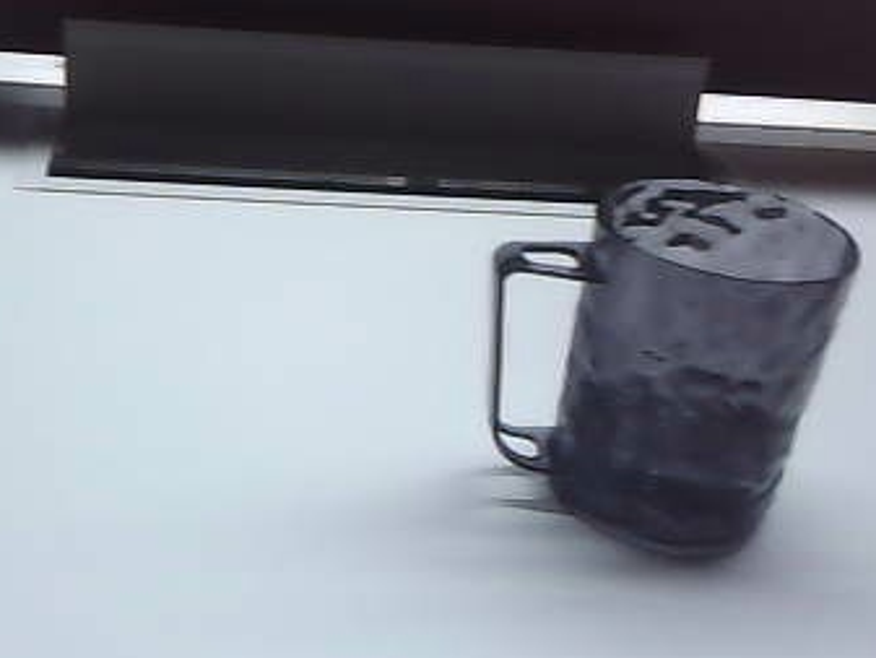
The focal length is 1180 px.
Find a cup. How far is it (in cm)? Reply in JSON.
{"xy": [695, 365], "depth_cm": 34.5}
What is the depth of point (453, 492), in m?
0.40
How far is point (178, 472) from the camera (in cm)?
39.4
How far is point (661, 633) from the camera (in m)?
0.35
